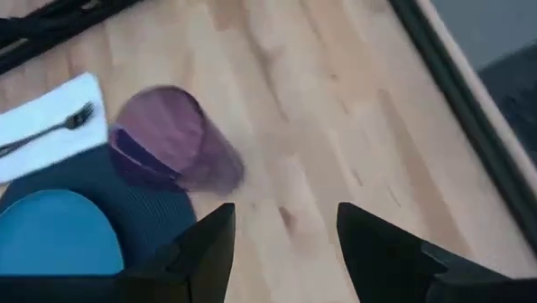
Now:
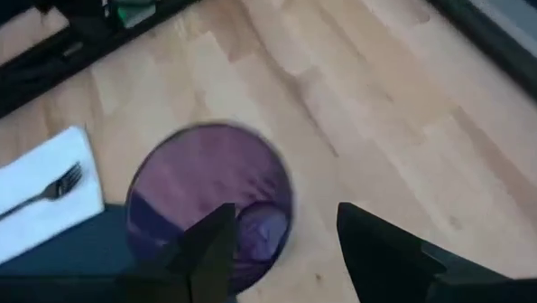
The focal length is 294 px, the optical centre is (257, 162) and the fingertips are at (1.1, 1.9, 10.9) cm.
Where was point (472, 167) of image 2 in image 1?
[382, 142]
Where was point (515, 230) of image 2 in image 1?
[406, 201]
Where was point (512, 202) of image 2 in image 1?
[407, 178]
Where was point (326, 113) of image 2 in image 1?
[283, 84]
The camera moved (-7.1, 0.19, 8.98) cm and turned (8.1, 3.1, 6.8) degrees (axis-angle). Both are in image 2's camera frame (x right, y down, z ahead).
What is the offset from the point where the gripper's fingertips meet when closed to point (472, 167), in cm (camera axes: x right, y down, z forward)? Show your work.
In image 1: (382, 142)
Lens distortion: small
With the camera's turn undone = (382, 142) rotated by (-8.1, -3.1, -6.8) degrees = (363, 170)
Shift in x = 363 - 472 = -109 px
Pixels from centre = 363 - 257 = 106 px
Depth = (focal length * move right - pixels from centre * move ahead) / shift = (294 * (-7.1) - 106 * 8.98) / (-109) = (-2087.4 - 951.88) / (-109) = -3039.28 / (-109) = 27.9 cm
Right of the camera: about 20.7 cm
Down from the camera: about 0.5 cm
Offset = (right, down, depth) - fingertips = (20.7, 0.5, 27.9) - (1.1, 1.9, 10.9) = (19.6, -1.4, 17.0) cm
Would closing now pinch that exact spot? no
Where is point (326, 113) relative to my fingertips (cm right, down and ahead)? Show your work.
In image 1: (283, 84)
Lens distortion: small
With the camera's turn undone = (283, 84) rotated by (-8.1, -3.1, -6.8) degrees = (260, 126)
Shift in x = 260 - 326 = -66 px
Pixels from centre = 260 - 257 = 3 px
Depth = (focal length * move right - pixels from centre * move ahead) / shift = (294 * (-7.1) - 3 * 8.98) / (-66) = (-2087.4 - 26.94) / (-66) = -2114.34 / (-66) = 32.0 cm
Right of the camera = (x - centre x) * depth / focal length = (326 - 257) * 32.0 / 294 = 7.5 cm
Down from the camera = (y - centre y) * depth / focal length = (113 - 162) * 32.0 / 294 = -5.3 cm
Offset = (right, down, depth) - fingertips = (7.5, -5.3, 32.0) - (1.1, 1.9, 10.9) = (6.4, -7.2, 21.1) cm
Would closing now pinch that exact spot? no
